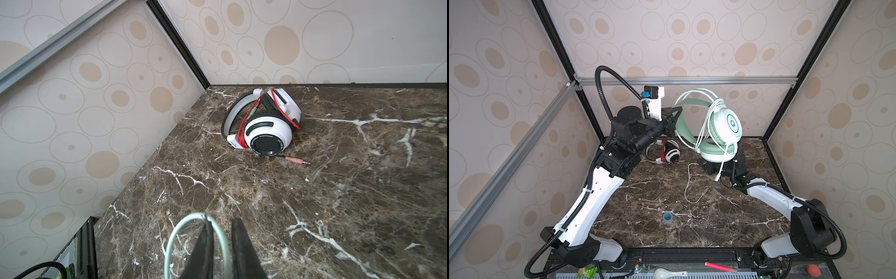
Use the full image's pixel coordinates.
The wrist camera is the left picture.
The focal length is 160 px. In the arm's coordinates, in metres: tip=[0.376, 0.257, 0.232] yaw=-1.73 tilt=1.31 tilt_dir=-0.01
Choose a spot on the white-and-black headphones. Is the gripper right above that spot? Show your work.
White-and-black headphones: pixel (265, 130)
Where the gripper would land: (293, 274)
Error right in the image ≈ 0.029 m, after correcting for the viewing angle (in raw pixels, the point is left of the landing spot)
Error up in the image ≈ 0.191 m
Image right, in the arm's axes = (cos(yaw), sin(yaw)) = (cos(-1.73), sin(-1.73)) = (-0.159, -0.987)
Image up, in the arm's axes = (-sin(yaw), cos(yaw)) = (0.987, -0.159)
Move = error right × image right + error up × image up = 0.029 × (-0.159, -0.987) + 0.191 × (0.987, -0.159) = (0.184, -0.059) m
New position = tip + move = (0.376, 0.257) + (0.184, -0.059) = (0.560, 0.198) m
Length of the move = √(0.184² + (-0.059)²) = 0.193 m
Lined up (within 0.02 m)? 0.193 ≥ 0.02, so no
